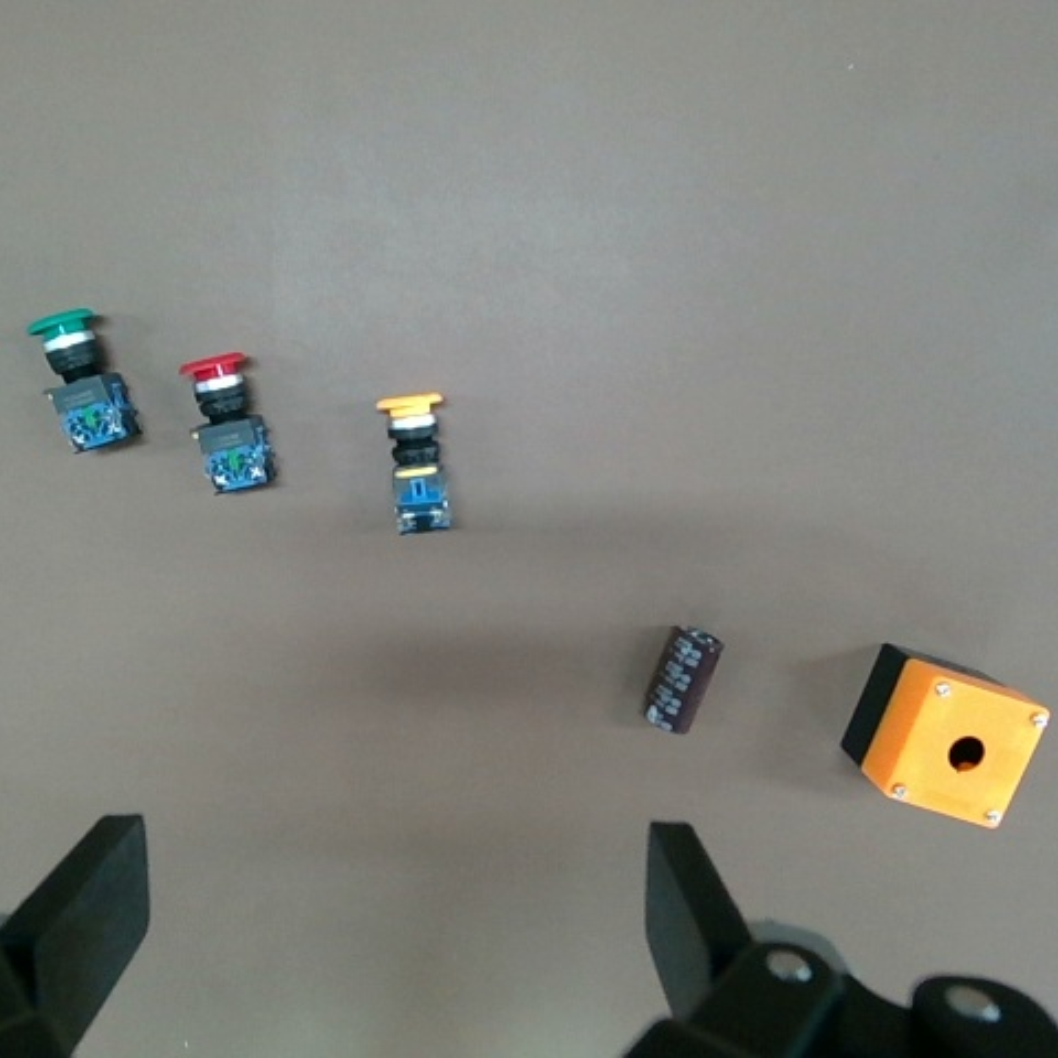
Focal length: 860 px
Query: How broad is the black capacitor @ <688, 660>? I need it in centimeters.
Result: About 3 cm, judging by the image.
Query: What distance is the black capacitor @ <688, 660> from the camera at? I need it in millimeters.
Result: 517 mm or so.
